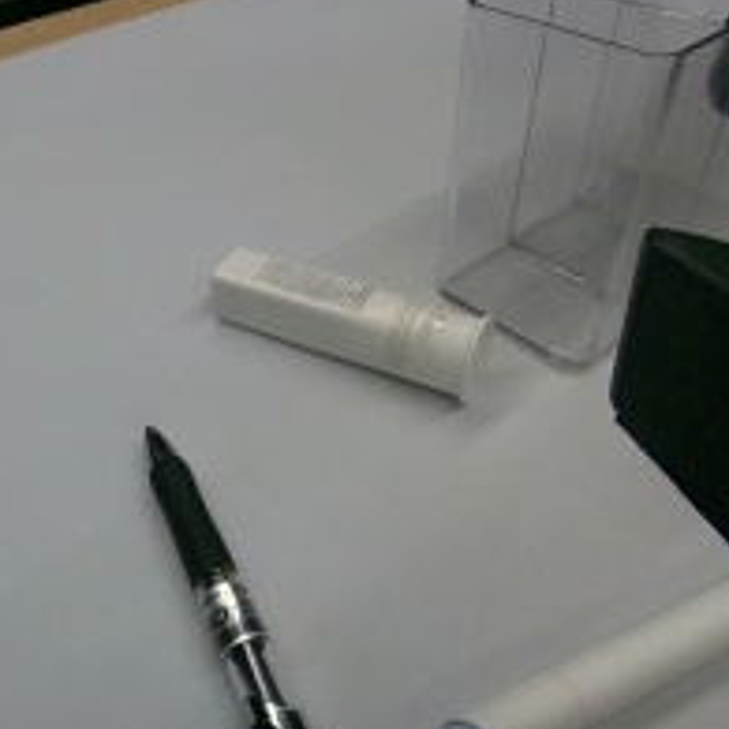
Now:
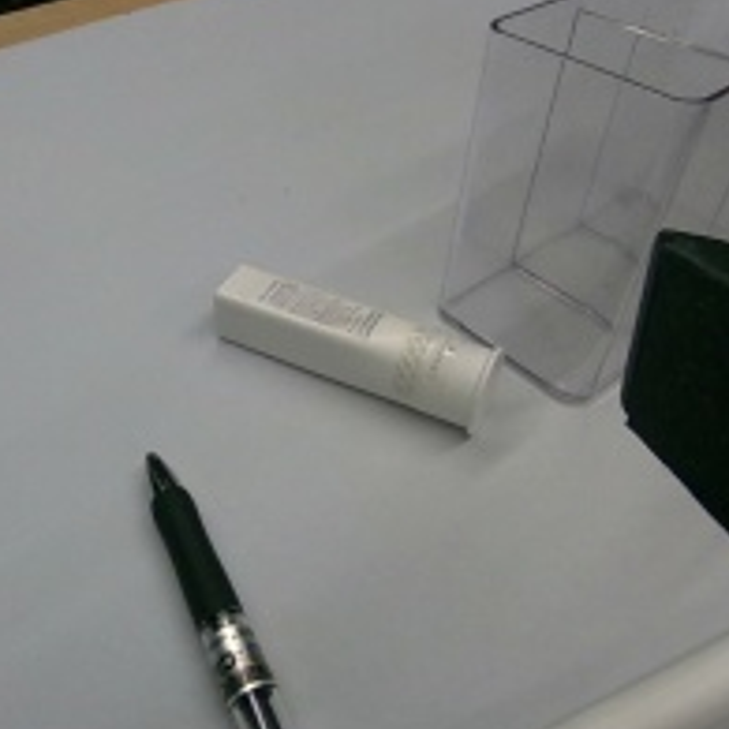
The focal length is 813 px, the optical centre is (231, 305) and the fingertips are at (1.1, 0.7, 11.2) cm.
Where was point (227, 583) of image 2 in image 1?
[222, 545]
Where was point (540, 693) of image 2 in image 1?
[530, 643]
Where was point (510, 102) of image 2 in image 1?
[495, 75]
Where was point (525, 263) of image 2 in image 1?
[523, 241]
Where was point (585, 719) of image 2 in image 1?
[571, 664]
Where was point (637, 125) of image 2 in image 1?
[624, 91]
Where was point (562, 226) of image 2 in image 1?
[558, 204]
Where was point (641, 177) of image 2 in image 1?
[622, 138]
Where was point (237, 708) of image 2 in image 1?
[230, 659]
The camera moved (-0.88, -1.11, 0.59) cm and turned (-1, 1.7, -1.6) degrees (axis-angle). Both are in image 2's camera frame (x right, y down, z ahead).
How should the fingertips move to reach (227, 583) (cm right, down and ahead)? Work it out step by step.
In image 1: (222, 545)
Lens distortion: small
With the camera's turn undone = (222, 545) rotated by (1, -1.7, 1.6) degrees = (191, 529)
Disparity in y = 529 - 583 = -54 px
Pixels from centre = 529 - 305 = 224 px
Depth = (focal length * move down - pixels from centre * move ahead) / disparity = (813 * (-1.11) - 224 * 0.59) / (-54) = (-902.43 - 132.16) / (-54) = -1034.59 / (-54) = 19.2 cm
Right of the camera = (x - centre x) * depth / focal length = (227 - 231) * 19.2 / 813 = -0.1 cm
Down from the camera = (y - centre y) * depth / focal length = (583 - 305) * 19.2 / 813 = 6.6 cm
Offset = (right, down, depth) - fingertips = (-0.1, 6.6, 19.2) - (1.1, 0.7, 11.2) = (-1.2, 5.9, 8.0) cm
If I closed now, would that point be between the fingertips? no
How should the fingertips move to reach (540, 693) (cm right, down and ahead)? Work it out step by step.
In image 1: (530, 643)
Lens distortion: small
With the camera's turn undone = (530, 643) rotated by (1, -1.7, 1.6) degrees = (492, 631)
Disparity in y = 631 - 693 = -62 px
Pixels from centre = 631 - 305 = 326 px
Depth = (focal length * move down - pixels from centre * move ahead) / disparity = (813 * (-1.11) - 326 * 0.59) / (-62) = (-902.43 - 192.34) / (-62) = -1094.77 / (-62) = 17.7 cm
Right of the camera ≈ 6.8 cm
Down from the camera ≈ 8.5 cm
Offset = (right, down, depth) - fingertips = (6.8, 8.5, 17.7) - (1.1, 0.7, 11.2) = (5.7, 7.8, 6.5) cm
If I closed now, would that point be between the fingertips? no
